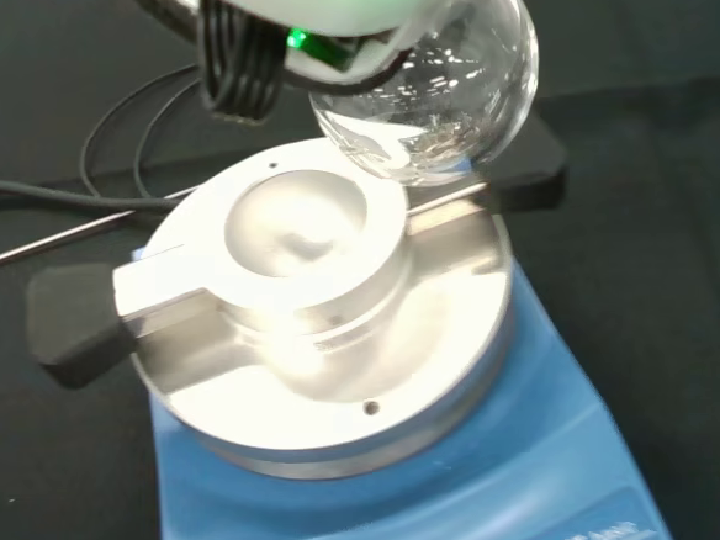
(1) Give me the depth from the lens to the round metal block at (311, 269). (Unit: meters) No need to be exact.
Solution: 0.26 meters
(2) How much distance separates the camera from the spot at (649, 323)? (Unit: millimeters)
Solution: 316 millimeters
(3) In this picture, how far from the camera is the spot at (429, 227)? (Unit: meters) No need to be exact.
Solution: 0.27 meters
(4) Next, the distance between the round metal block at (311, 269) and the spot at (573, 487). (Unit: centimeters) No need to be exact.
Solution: 11 centimeters
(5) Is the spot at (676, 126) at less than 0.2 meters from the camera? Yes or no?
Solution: no
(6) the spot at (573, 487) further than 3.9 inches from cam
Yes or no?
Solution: yes
